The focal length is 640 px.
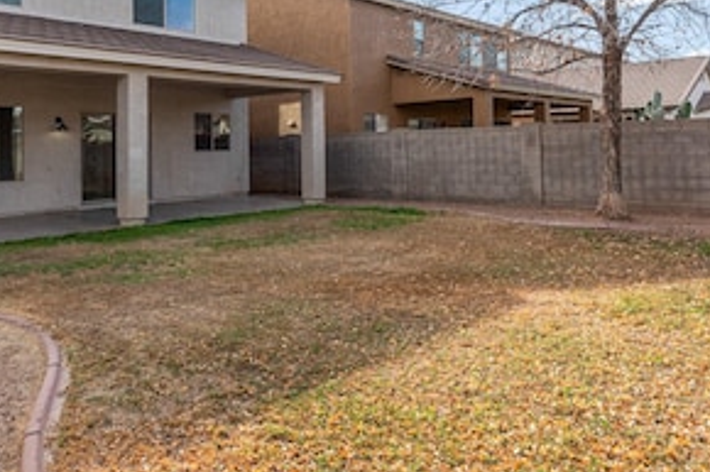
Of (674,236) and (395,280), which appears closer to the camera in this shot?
(395,280)

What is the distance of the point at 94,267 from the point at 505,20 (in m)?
8.28

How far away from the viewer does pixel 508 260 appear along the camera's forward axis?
330 inches

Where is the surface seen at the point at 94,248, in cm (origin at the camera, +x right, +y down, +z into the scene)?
(-373, 17, 889)

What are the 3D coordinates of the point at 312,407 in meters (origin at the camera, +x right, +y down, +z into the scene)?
(-0.26, 0.91, 3.76)

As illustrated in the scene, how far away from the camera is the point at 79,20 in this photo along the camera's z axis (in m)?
12.0

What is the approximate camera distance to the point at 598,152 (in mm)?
13546

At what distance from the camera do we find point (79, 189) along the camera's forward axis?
13.2m

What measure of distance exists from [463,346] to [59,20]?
10.6 meters

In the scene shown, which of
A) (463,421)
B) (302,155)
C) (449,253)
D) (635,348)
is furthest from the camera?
(302,155)

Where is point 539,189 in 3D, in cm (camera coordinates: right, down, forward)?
(380, -109, 1438)

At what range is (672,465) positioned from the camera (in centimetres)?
323

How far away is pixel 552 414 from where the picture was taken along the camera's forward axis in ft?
12.2

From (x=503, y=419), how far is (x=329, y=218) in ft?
29.3

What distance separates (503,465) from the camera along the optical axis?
10.4 feet

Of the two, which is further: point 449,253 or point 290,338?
point 449,253

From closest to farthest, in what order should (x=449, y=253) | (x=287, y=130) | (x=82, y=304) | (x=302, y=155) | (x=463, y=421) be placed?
(x=463, y=421) → (x=82, y=304) → (x=449, y=253) → (x=302, y=155) → (x=287, y=130)

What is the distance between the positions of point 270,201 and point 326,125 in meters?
4.15

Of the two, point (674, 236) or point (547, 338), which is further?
point (674, 236)

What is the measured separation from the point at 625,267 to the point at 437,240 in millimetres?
2713

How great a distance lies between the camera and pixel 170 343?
4.81m

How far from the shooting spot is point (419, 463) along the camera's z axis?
3.16 m

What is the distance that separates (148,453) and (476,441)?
61.4 inches
